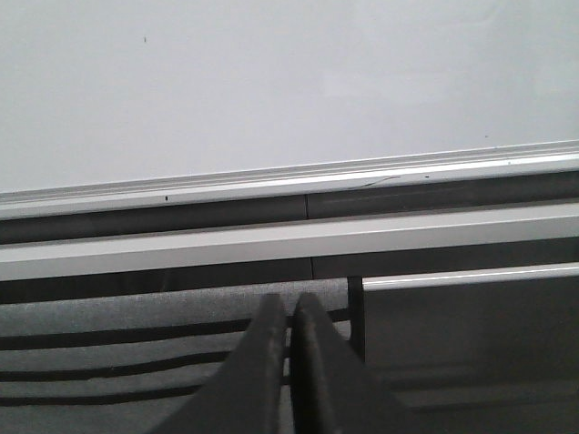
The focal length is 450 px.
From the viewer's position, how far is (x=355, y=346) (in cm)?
39.5

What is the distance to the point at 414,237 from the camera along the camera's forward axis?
12.30 inches

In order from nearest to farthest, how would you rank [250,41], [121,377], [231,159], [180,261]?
[250,41], [231,159], [180,261], [121,377]

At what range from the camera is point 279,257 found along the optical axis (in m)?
0.325

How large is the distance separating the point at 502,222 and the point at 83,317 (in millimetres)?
324

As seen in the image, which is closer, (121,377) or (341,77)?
(341,77)

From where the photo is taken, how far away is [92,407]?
0.434m

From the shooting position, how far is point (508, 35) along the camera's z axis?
0.232 m

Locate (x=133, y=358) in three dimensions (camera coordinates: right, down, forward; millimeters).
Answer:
(-134, 121, 393)

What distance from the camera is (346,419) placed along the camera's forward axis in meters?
0.065

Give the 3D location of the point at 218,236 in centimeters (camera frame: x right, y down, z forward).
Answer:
(-5.0, 1.4, 32.0)

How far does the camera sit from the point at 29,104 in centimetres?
25.8

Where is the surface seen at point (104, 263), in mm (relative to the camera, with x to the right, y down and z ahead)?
(-134, 33, 328)

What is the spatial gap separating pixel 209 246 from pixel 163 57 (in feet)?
0.432

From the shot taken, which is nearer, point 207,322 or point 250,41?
point 250,41

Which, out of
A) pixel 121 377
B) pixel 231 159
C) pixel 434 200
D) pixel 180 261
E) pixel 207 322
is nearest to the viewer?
pixel 231 159

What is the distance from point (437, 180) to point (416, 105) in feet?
0.178

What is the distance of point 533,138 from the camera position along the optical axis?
269 mm

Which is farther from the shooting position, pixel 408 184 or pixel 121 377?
pixel 121 377

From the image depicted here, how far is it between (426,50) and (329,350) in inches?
7.89

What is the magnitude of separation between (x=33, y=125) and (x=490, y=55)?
262 millimetres

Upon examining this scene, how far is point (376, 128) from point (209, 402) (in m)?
0.222

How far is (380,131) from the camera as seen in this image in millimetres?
267
